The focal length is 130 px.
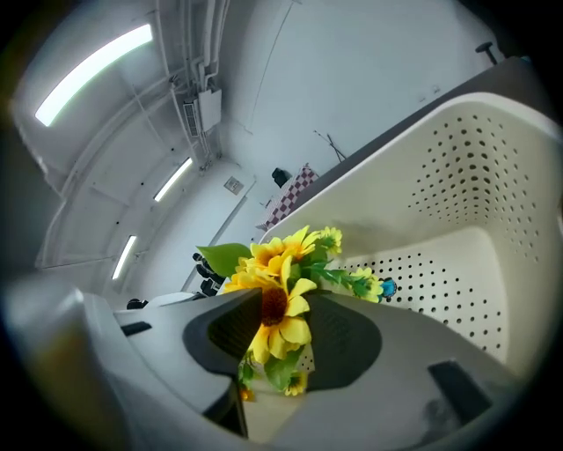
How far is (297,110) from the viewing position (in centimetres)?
170.6

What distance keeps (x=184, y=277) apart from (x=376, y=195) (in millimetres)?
4706

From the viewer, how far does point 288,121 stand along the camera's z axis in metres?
1.98

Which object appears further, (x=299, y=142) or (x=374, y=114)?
(x=299, y=142)

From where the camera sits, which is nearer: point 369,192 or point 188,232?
point 369,192

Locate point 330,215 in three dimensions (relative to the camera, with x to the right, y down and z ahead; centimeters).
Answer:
(6.7, -1.0, 17.8)

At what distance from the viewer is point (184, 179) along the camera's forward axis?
10.445 ft

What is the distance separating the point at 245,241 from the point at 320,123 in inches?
144.38

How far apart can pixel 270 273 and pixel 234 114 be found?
11.068 ft

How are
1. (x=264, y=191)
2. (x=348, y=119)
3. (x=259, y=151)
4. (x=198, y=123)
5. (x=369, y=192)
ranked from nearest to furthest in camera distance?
(x=369, y=192) < (x=348, y=119) < (x=198, y=123) < (x=259, y=151) < (x=264, y=191)

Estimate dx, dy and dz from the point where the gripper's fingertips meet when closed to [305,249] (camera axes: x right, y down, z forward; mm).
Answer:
(29, -29, 12)

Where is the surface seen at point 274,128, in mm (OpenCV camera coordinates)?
(-153, -1824, 2238)

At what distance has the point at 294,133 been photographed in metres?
2.14

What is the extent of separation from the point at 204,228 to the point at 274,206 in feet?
10.11

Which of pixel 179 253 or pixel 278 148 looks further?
pixel 179 253

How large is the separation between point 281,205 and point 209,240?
3.19 meters

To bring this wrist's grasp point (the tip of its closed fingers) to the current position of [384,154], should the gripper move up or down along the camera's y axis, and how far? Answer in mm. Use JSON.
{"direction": "up", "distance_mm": 113}

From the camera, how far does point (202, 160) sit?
336.8 cm

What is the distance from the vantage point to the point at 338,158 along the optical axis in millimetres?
2129

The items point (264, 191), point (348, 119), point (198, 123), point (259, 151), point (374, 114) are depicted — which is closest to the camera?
point (374, 114)

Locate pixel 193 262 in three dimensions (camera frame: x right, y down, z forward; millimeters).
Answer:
(-2660, 1174, 3456)

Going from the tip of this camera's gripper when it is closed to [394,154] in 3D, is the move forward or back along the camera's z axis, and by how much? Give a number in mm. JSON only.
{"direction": "back", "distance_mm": 20}

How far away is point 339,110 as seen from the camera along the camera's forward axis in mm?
1411

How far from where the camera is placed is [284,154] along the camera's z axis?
2.75m

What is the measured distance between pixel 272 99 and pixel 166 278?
516.9cm

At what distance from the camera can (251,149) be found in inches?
122.67

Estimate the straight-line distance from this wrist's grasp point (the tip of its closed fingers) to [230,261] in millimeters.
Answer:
92
